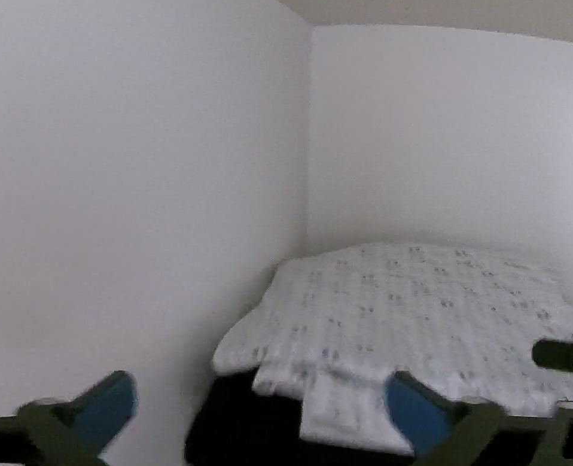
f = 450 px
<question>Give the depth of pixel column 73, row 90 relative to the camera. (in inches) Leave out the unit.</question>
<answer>9.0</answer>
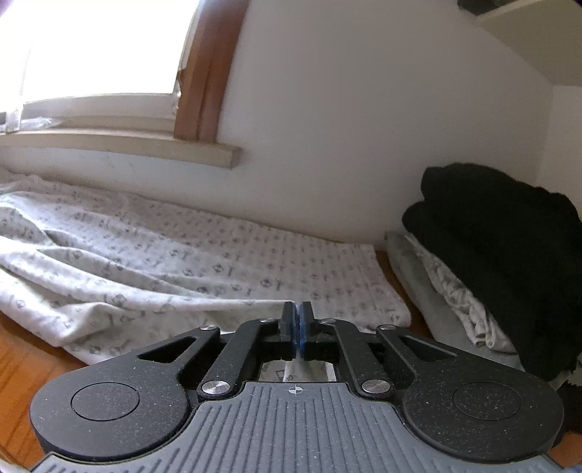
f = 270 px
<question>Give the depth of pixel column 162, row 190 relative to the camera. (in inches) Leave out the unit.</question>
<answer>16.1</answer>
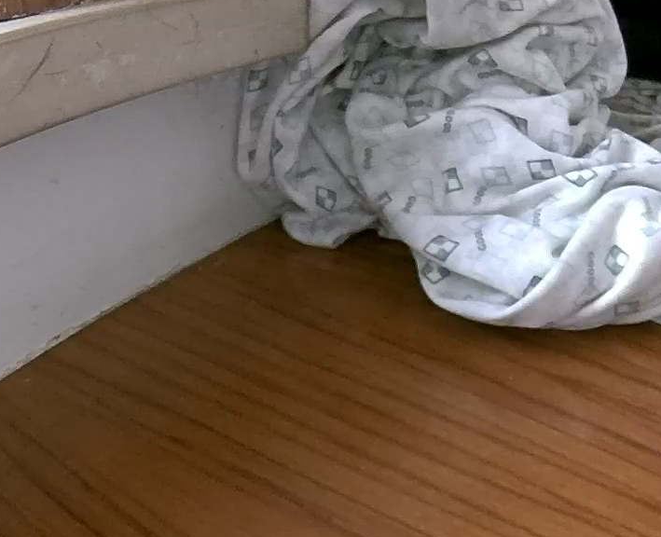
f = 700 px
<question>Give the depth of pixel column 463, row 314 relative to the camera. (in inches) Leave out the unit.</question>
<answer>9.7</answer>
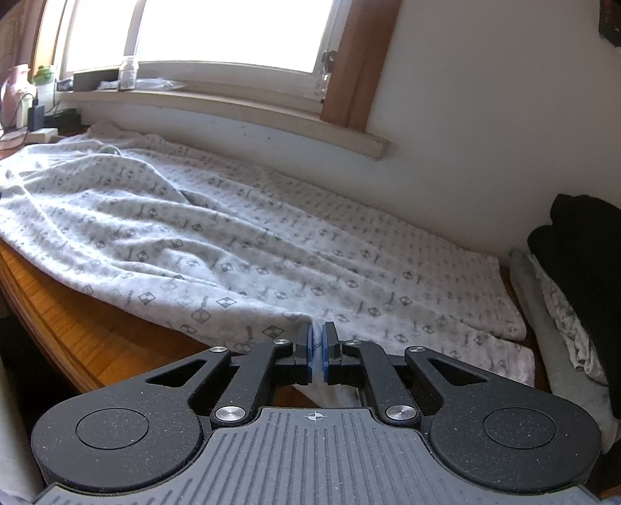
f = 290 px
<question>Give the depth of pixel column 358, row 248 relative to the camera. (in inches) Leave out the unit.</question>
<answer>12.4</answer>
